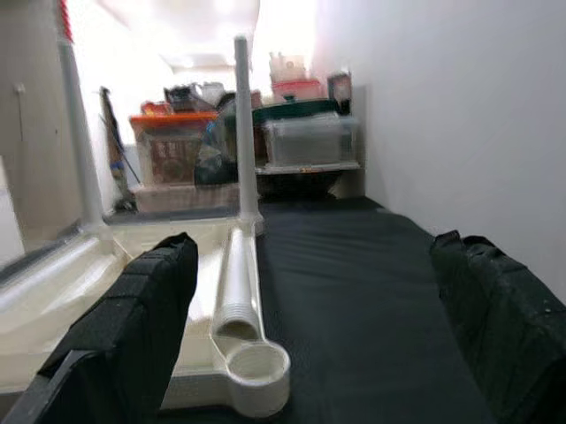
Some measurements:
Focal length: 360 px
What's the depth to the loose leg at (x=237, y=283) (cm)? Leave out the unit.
42.4
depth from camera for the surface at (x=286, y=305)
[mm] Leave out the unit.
431
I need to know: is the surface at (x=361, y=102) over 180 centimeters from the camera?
No
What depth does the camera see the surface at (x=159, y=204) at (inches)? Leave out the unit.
50.9
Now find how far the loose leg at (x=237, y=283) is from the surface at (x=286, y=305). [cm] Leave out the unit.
6.5
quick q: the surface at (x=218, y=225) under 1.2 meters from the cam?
Yes
